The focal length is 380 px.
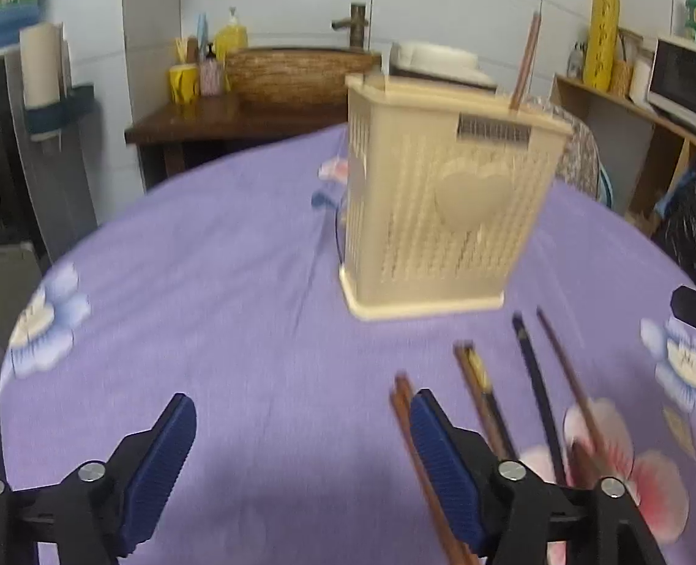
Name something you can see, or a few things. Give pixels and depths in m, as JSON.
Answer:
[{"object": "cream slotted utensil holder", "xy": [443, 207], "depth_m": 0.220}, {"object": "purple flowered tablecloth", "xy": [210, 287], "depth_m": 0.276}]

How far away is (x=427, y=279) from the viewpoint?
259 millimetres

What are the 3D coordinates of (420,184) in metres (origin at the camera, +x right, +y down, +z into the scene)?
(0.042, -0.056, 0.207)

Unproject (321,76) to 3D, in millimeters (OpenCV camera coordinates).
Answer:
(-45, -427, 695)

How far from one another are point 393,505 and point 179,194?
1.238 ft

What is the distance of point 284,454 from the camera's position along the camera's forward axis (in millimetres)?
180

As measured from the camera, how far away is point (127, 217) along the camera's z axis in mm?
342

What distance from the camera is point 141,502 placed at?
6.2 cm

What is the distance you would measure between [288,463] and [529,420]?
0.495 feet

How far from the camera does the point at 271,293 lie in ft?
0.910

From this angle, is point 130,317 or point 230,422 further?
point 130,317

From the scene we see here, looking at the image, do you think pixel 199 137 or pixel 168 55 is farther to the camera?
pixel 168 55

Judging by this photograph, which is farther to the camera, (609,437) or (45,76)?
(45,76)

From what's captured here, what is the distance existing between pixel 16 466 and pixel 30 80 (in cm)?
68.8

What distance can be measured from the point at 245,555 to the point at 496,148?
0.824ft

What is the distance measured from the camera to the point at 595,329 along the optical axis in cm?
28.3

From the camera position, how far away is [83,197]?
773 mm

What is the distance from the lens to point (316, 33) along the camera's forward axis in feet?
3.197
